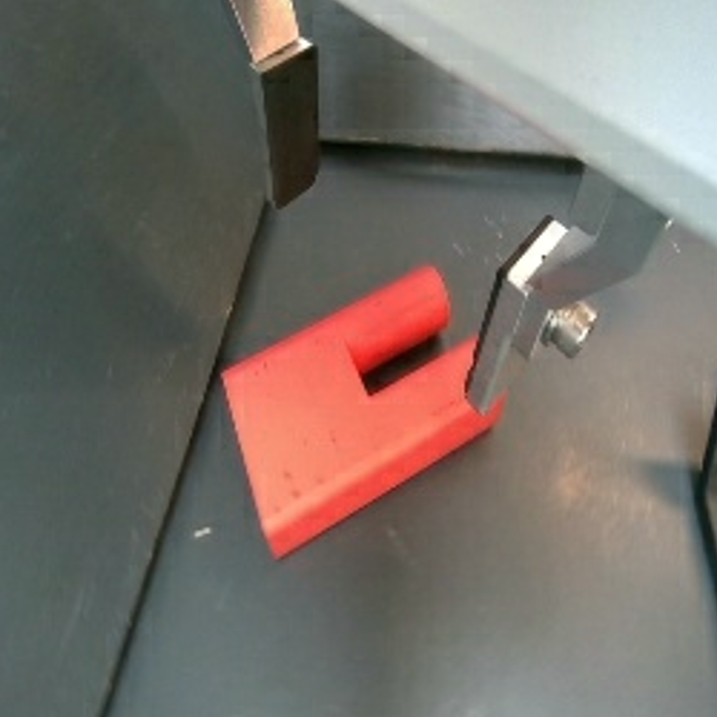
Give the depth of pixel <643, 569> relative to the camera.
16.7 cm
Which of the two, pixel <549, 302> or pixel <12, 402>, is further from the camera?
pixel <12, 402>
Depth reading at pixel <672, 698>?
14.9 cm
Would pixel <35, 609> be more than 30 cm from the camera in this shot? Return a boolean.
false
